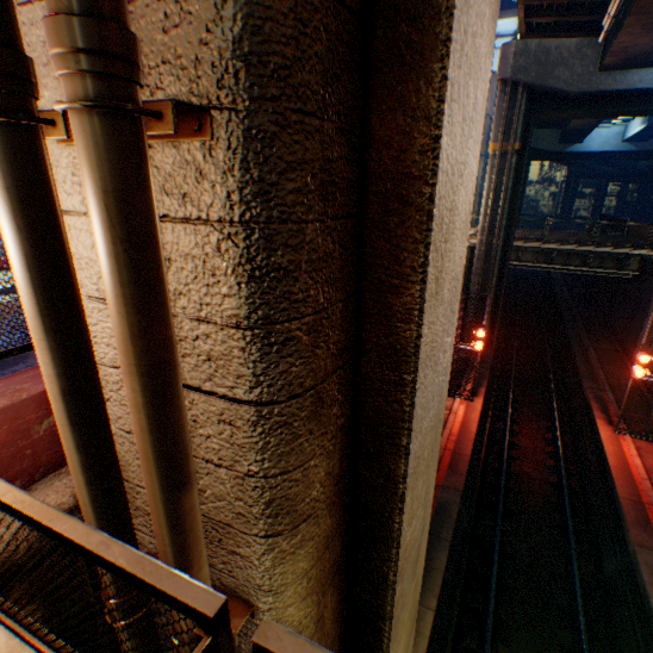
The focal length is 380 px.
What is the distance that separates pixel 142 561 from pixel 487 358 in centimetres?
2238

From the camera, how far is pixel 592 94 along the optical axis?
676 inches

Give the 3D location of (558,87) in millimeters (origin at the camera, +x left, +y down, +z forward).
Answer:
(-10630, -10878, 17334)

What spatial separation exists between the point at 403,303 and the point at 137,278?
131cm

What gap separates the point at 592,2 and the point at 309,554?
21.0 m

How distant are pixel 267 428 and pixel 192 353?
19.5 inches

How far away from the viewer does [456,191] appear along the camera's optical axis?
238cm

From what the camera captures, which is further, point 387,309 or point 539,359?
point 539,359

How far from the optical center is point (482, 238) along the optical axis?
21.1m

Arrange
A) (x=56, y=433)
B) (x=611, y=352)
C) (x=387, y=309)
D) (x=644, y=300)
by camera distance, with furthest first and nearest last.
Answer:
1. (x=611, y=352)
2. (x=644, y=300)
3. (x=56, y=433)
4. (x=387, y=309)

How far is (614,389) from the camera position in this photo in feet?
58.6

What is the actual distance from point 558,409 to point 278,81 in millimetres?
21205

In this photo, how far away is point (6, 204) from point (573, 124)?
36.9 metres

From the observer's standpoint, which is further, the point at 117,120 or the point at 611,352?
the point at 611,352

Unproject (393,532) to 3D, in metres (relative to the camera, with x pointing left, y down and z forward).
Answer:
(-0.48, 1.45, 2.60)

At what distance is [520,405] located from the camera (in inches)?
736

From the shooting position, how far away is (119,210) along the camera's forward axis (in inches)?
49.0

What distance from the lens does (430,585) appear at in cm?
866

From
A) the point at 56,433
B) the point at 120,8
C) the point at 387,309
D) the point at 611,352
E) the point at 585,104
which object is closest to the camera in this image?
the point at 120,8

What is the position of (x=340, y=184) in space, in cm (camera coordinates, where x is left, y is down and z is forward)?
(-7, -65, 177)

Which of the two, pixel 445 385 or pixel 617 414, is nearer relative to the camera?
pixel 445 385

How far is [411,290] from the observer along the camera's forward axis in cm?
205

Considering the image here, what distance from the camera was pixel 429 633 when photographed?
787 centimetres
